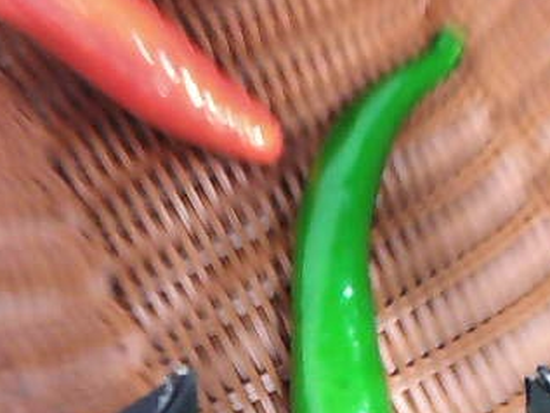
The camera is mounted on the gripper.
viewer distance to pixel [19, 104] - 0.258 meters
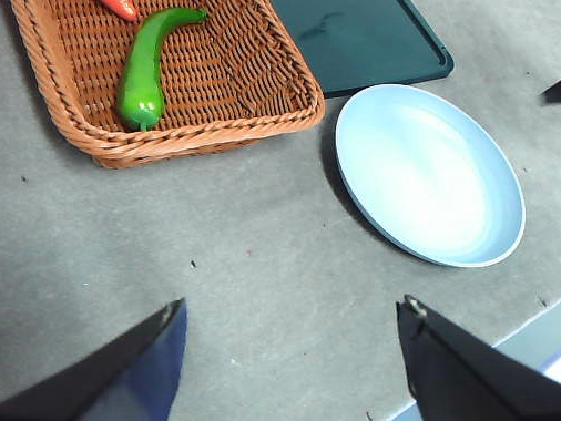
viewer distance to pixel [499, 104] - 0.595 meters
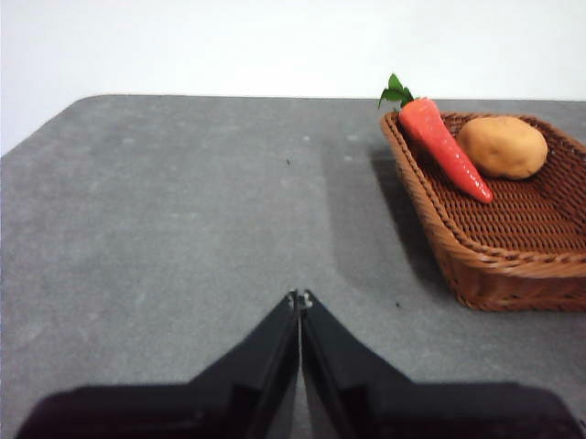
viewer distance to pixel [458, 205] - 0.401 meters
